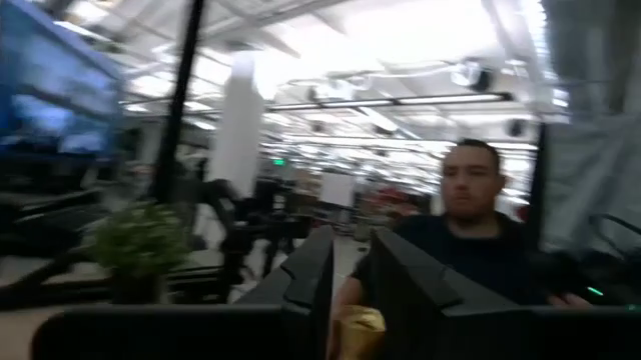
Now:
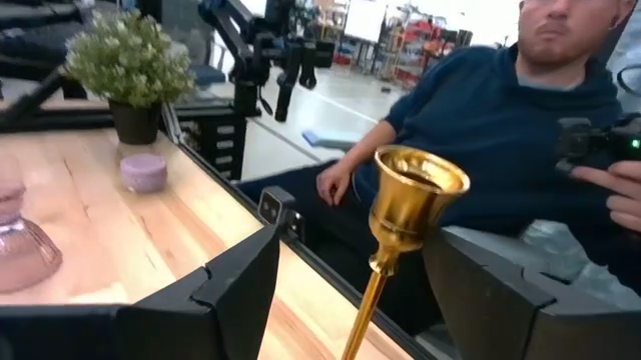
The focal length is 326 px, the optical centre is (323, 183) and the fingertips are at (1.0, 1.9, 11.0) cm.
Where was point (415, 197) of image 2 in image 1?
[362, 341]
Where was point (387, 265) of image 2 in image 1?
out of view
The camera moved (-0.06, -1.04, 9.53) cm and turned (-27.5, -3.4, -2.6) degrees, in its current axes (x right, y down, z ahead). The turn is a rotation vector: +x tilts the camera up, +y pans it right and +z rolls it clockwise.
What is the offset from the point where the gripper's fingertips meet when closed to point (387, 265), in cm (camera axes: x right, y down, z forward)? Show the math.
In image 1: out of view, so can't triangulate
Estimated depth ≈ 11.2 cm
Right of the camera = (x - centre x) × depth / focal length = (387 - 323) × 11.2 / 326 = 2.2 cm
Down from the camera = (y - centre y) × depth / focal length = (265 - 183) × 11.2 / 326 = 2.8 cm
From the fingertips = (right, down, depth) - fingertips = (2.2, 2.8, 11.2) - (1.0, 1.9, 11.0) = (1.2, 0.9, 0.2) cm
If I closed now, would that point be between the fingertips? yes
